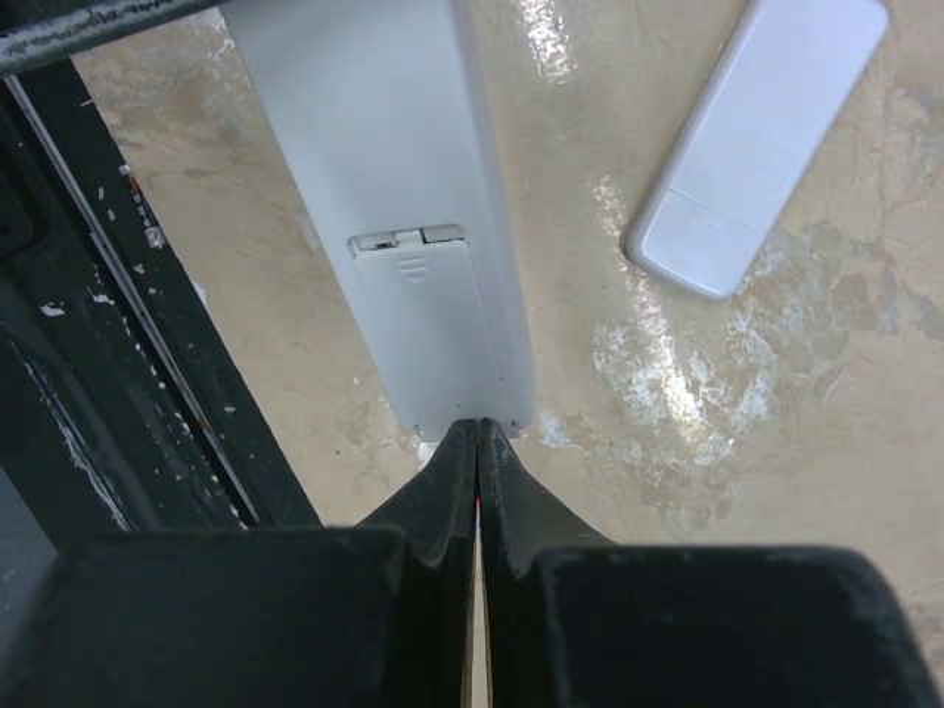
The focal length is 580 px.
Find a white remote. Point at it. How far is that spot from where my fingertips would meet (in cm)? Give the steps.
Where the fingertips would meet: pixel (478, 433), depth ≈ 14.9 cm
White remote: pixel (798, 55), depth ≈ 23.4 cm
Ahead = object depth - fingertip depth = 23.4 - 14.9 = 8.5 cm
Right of the fingertips ≈ 13.0 cm
Down from the fingertips ≈ -14.4 cm
Straight-line distance = √(ahead² + right² + down²) = √(8.5² + 13.0² + (-14.4)²) = 21.2 cm
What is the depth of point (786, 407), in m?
0.289
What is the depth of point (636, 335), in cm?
28.6
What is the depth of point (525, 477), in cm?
10.2
